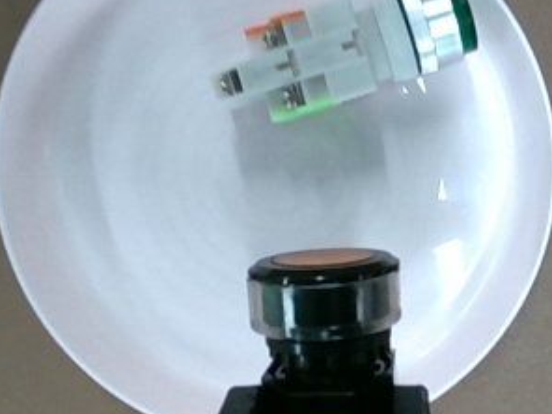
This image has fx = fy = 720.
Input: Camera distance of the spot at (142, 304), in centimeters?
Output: 26.5 cm.
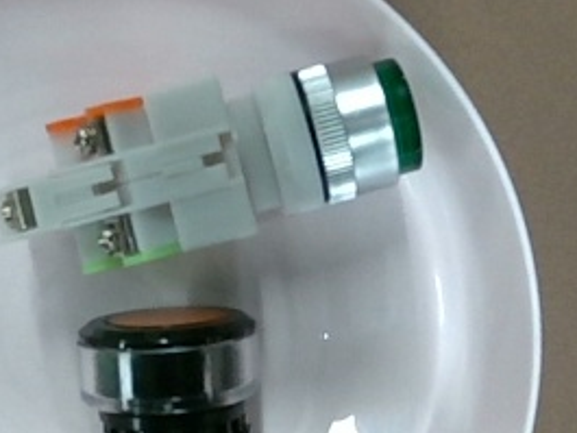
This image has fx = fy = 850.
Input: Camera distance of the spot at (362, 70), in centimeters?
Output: 16.1 cm.
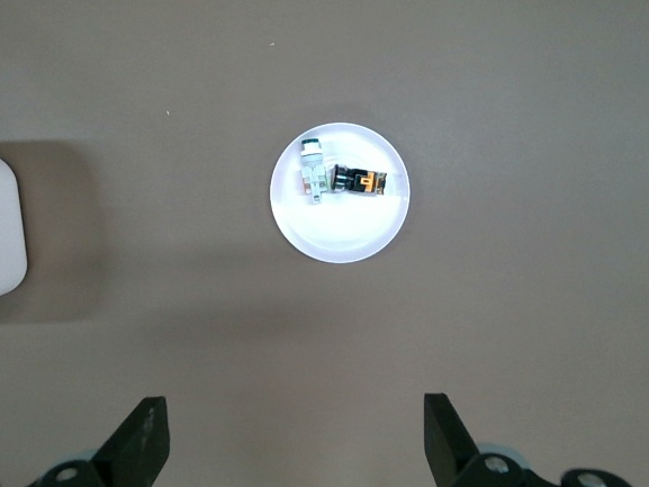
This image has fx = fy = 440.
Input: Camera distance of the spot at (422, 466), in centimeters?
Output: 62.8 cm.
